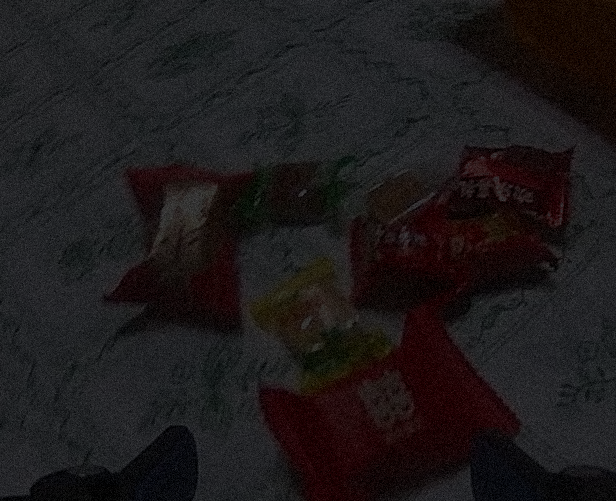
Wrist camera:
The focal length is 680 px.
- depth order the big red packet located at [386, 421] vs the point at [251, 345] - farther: the point at [251, 345]
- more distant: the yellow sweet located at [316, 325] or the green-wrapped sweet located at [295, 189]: the green-wrapped sweet
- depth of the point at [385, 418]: 173mm
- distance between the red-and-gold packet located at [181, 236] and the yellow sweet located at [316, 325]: 55mm
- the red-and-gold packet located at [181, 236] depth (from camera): 227mm
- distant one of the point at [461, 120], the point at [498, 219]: the point at [461, 120]
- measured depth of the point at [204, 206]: 232mm
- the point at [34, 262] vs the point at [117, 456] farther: the point at [34, 262]
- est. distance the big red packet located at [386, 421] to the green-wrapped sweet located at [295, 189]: 105mm
